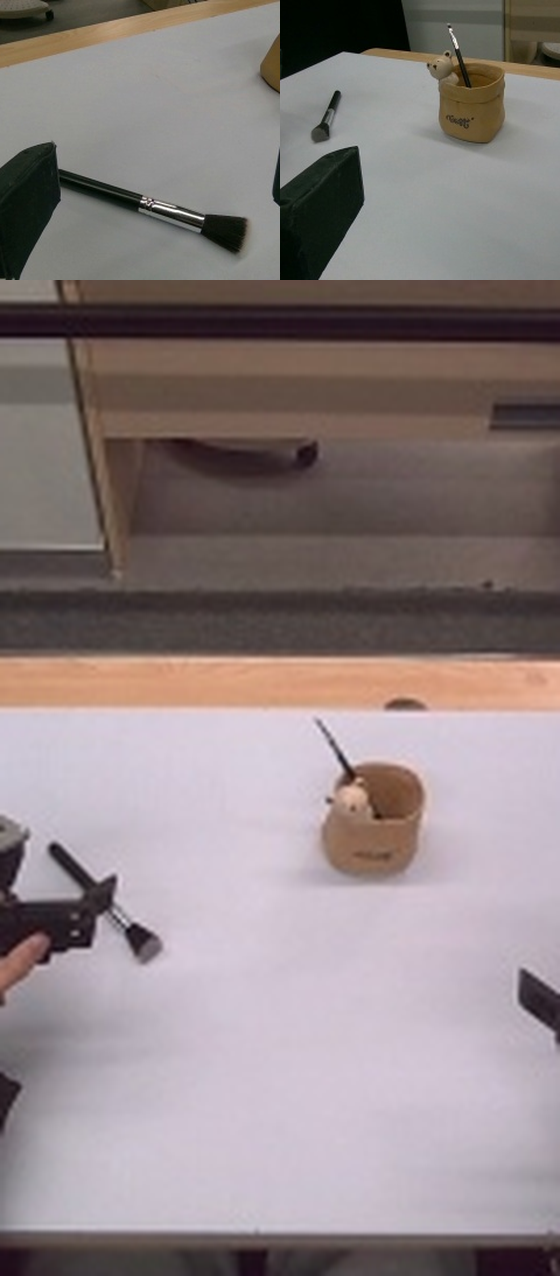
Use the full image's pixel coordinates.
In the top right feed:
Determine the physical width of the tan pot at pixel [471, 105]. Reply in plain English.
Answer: The real-world width of the tan pot at pixel [471, 105] is close to 3 inches.
